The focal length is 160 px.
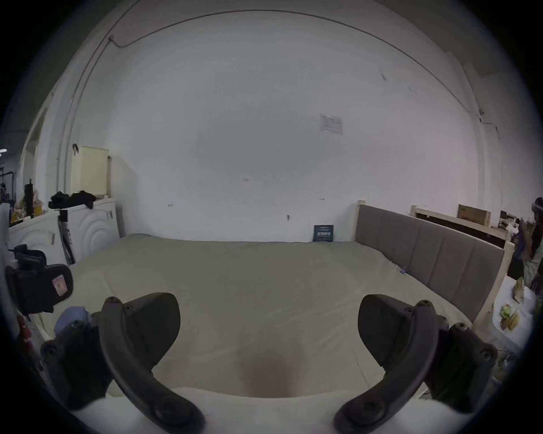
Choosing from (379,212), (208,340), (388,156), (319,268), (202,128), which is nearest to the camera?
(208,340)

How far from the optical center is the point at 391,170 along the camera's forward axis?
4.067 ft

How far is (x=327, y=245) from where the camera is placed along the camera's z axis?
1.126 m

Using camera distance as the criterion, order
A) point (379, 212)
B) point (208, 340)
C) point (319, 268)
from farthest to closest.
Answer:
1. point (379, 212)
2. point (319, 268)
3. point (208, 340)

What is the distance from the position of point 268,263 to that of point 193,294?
43.8 centimetres

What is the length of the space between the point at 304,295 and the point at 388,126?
1692 millimetres

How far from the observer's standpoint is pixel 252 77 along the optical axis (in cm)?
100.6

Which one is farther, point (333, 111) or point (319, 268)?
point (333, 111)

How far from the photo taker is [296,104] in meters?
1.085

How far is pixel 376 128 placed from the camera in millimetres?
1154

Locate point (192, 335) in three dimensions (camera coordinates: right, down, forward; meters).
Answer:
(-0.232, 0.347, 0.348)

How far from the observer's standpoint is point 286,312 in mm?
488

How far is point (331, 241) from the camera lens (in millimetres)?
1314

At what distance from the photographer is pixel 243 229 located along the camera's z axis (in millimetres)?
1241

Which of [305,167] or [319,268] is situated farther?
[305,167]

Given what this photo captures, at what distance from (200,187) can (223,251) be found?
1.791 feet

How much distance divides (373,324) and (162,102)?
1.761 m

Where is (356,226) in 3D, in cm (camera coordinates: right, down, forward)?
(70.2, 7.8, 121.2)

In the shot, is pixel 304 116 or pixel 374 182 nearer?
pixel 304 116

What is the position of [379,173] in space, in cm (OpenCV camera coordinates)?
(99.8, -40.5, 123.8)

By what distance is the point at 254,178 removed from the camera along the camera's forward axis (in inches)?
46.49

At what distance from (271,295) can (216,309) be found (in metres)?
0.217

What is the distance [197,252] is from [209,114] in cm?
105.4
